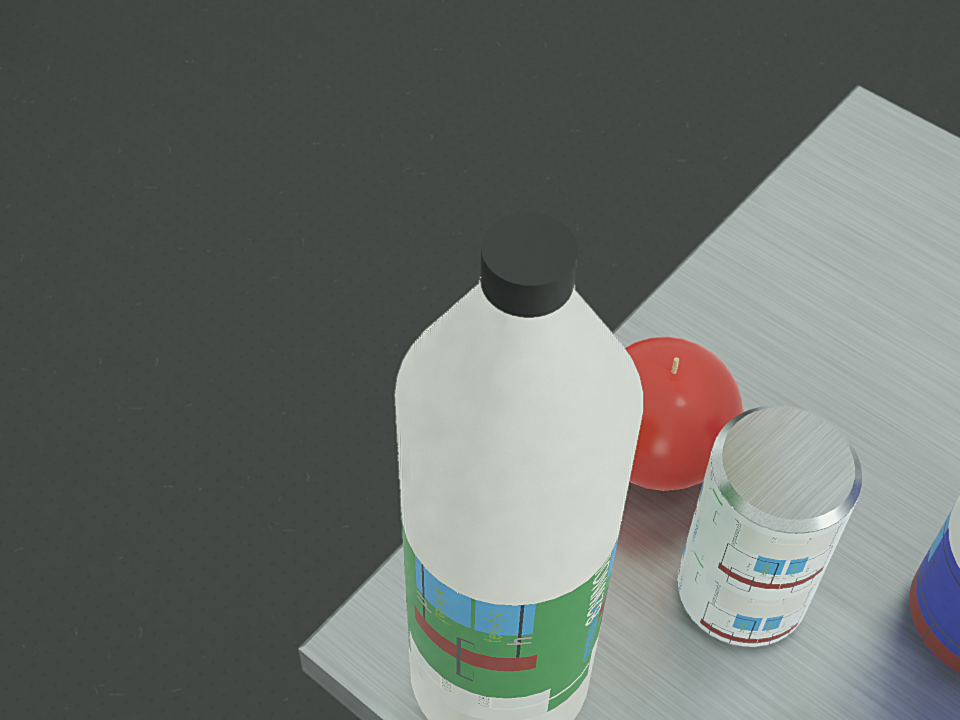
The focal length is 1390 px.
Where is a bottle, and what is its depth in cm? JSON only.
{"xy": [513, 483], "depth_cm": 46.6}
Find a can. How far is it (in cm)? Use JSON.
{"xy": [766, 523], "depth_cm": 59.5}
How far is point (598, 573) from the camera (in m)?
0.543
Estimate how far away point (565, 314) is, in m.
0.443
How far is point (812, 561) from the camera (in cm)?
62.1
